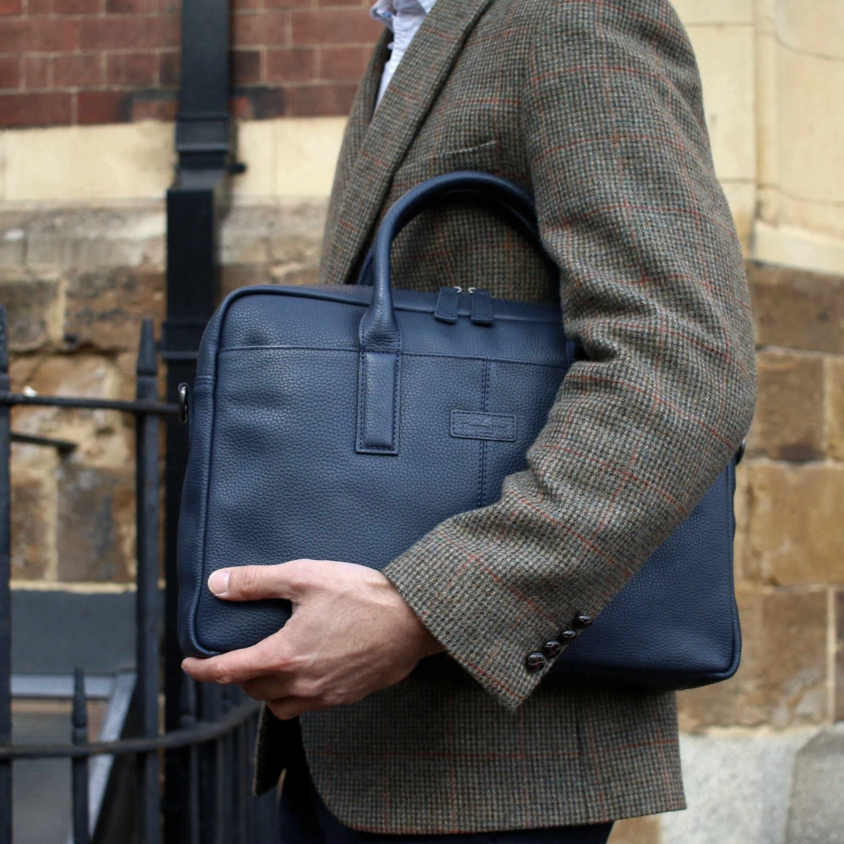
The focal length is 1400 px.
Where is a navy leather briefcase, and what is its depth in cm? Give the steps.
Pixel: (410, 450)
Endpoints: (199, 362), (731, 590)
Apparent span = √((731 − 199)² + (590 − 362)²) = 579 px
Physical span ≈ 41.0 cm
Distance from the camera = focal length × physical span / apparent span = 1400 × 41.0 / 579 = 99.1 cm
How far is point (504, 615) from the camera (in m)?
0.94
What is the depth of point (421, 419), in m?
0.99
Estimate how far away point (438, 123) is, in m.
1.12
